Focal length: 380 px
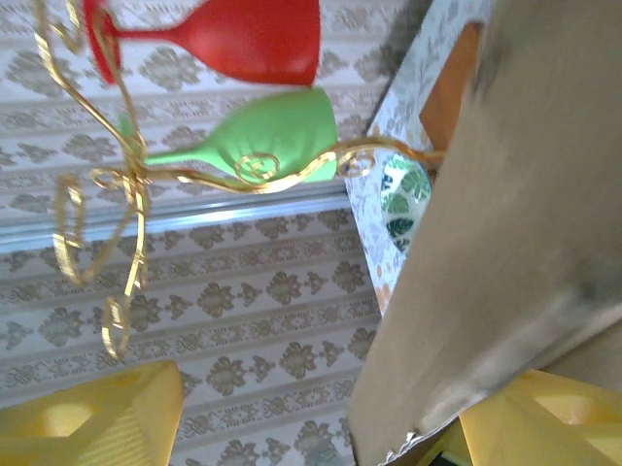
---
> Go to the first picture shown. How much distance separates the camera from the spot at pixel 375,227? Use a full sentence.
In camera coordinates, the spot at pixel 375,227 has a depth of 661 millimeters.
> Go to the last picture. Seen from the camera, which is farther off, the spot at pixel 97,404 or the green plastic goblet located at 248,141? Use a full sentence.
In terms of distance to the camera, between the spot at pixel 97,404 and the green plastic goblet located at 248,141 the larger belongs to the green plastic goblet located at 248,141.
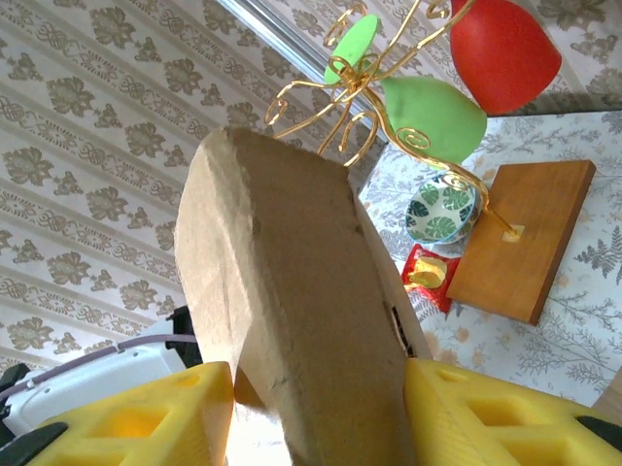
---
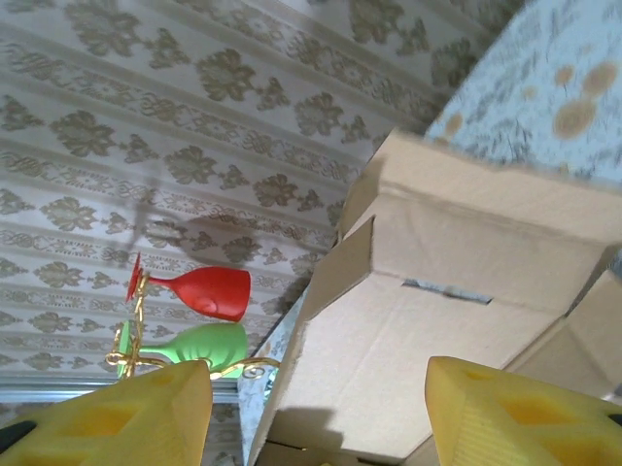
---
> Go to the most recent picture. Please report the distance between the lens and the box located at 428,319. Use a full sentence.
From where the picture was taken, the box located at 428,319 is about 247 millimeters away.
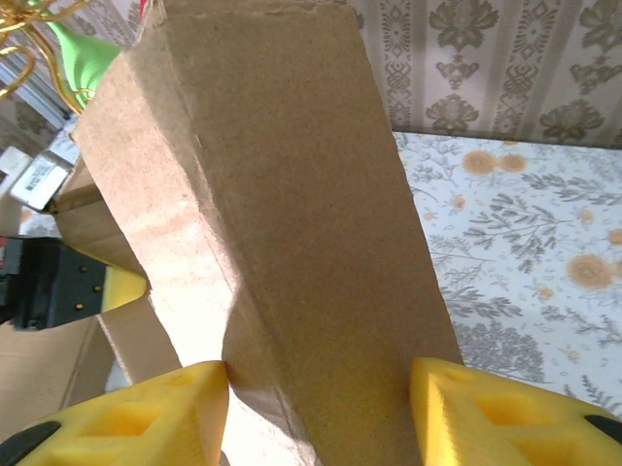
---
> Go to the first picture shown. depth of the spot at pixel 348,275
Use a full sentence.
The photo places the spot at pixel 348,275 at a depth of 797 millimeters.
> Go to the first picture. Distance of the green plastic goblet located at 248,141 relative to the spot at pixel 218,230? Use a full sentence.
Measured point to point, the spot at pixel 218,230 and the green plastic goblet located at 248,141 are 501 millimeters apart.
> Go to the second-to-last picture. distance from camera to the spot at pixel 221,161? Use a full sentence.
The range from the camera to the spot at pixel 221,161 is 548 millimeters.
